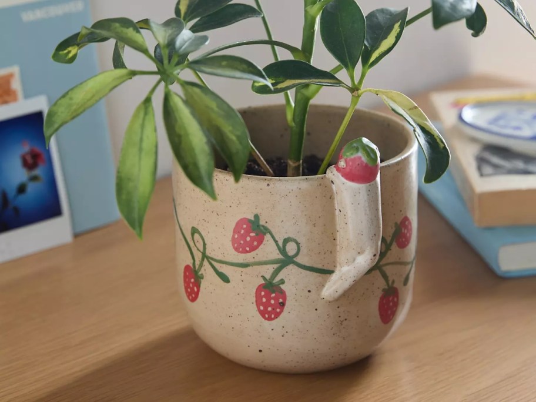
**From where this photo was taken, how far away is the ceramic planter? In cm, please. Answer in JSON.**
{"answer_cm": 59.4}

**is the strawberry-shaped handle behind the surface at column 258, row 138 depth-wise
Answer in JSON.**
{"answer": false}

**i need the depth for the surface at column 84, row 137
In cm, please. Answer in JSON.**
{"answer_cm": 83.3}

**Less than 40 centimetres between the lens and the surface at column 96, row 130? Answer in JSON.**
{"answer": false}

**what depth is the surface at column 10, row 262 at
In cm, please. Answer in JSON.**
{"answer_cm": 80.7}

